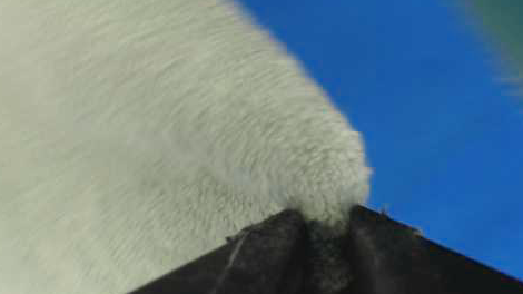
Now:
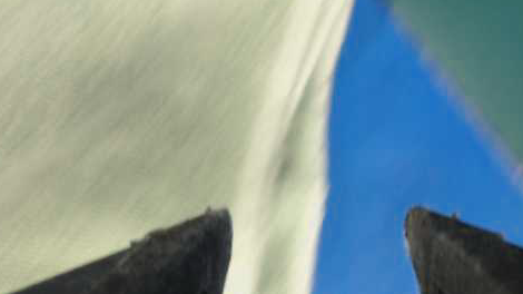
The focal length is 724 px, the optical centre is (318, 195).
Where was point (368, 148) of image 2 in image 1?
[396, 51]
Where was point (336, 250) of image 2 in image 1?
[380, 105]
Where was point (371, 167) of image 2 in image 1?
[398, 61]
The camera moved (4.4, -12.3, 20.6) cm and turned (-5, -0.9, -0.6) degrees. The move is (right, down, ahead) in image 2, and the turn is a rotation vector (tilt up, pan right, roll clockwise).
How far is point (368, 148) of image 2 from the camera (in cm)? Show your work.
In image 1: (396, 51)
Lens distortion: small
Corrected for the turn = (396, 51) rotated by (5, 0.9, 0.6) degrees = (411, -15)
Shift in y = -15 − 148 = -163 px
Pixels from centre = -15 − 195 = -210 px
Depth = (focal length × move down − pixels from centre × move ahead) ÷ shift = (724 × (-12.3) − (-210) × 20.6) ÷ (-163) = (-8905.2 − (-4326)) ÷ (-163) = -4579.2 ÷ (-163) = 28.1 cm
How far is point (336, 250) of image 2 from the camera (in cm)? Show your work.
In image 1: (380, 105)
Lens distortion: small
Corrected for the turn = (380, 105) rotated by (5, 0.9, 0.6) degrees = (394, 41)
Shift in y = 41 − 250 = -209 px
Pixels from centre = 41 − 195 = -154 px
Depth = (focal length × move down − pixels from centre × move ahead) ÷ shift = (724 × (-12.3) − (-154) × 20.6) ÷ (-209) = (-8905.2 − (-3172.4)) ÷ (-209) = -5732.8 ÷ (-209) = 27.4 cm
